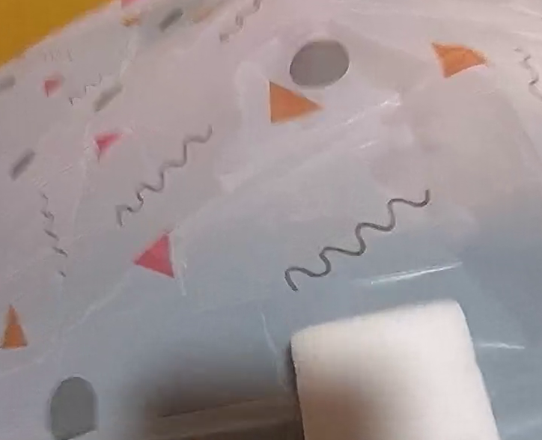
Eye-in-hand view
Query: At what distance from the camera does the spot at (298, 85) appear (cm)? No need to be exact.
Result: 23 centimeters
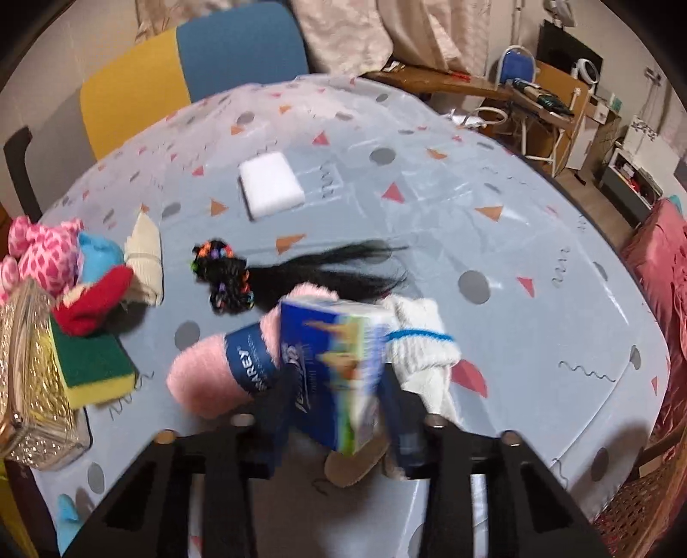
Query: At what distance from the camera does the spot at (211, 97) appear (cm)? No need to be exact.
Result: 49 centimeters
